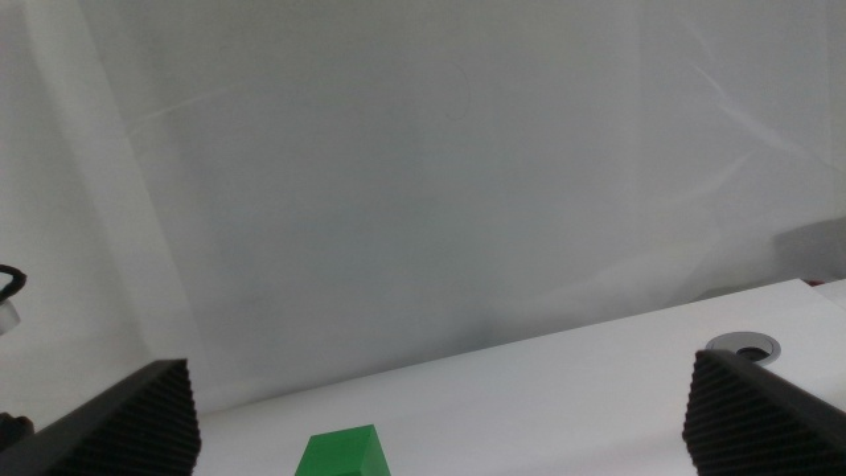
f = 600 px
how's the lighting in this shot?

it's soft and a bit dim on the backdrop, while the tabletop looks very bright.

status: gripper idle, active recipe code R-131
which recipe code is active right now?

the active recipe code is R-131.

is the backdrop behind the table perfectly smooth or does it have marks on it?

it has some faint creases and wrinkles, especially toward the upper right.

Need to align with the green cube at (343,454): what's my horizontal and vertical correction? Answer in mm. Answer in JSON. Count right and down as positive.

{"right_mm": -60, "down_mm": 209}

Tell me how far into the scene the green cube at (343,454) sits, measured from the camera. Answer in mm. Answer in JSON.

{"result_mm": 413}

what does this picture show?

a white table against a pale grey backdrop, with a green block near the bottom, a round grey fitting with a dark hole on the right, and dark gripper fingers at both sides.

